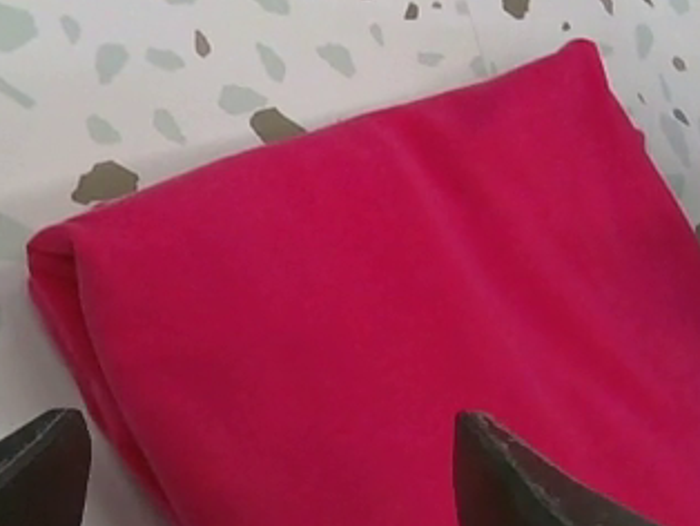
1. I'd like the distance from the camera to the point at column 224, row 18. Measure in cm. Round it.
About 27 cm
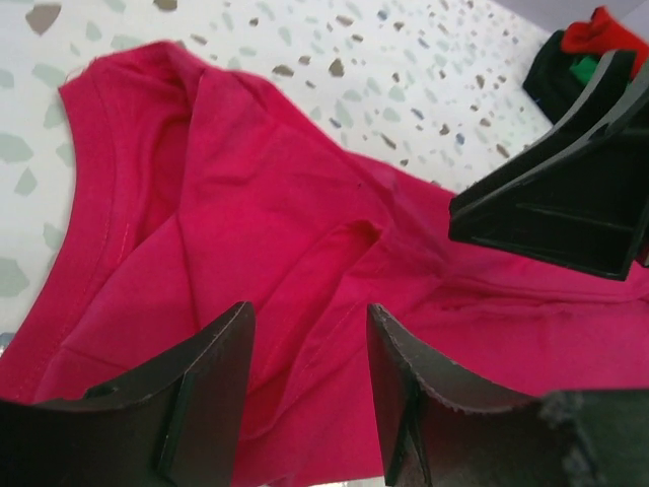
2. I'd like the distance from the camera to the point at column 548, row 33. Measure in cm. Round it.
About 69 cm
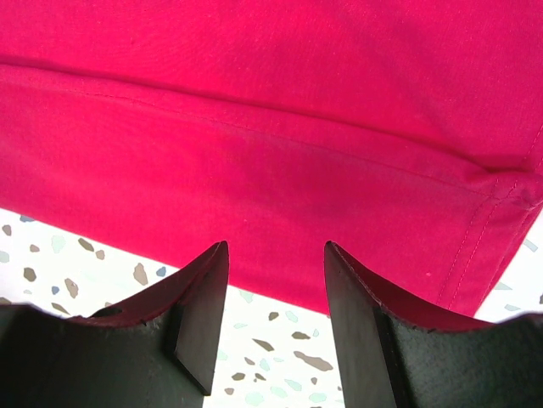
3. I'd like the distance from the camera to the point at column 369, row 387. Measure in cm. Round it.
About 8 cm
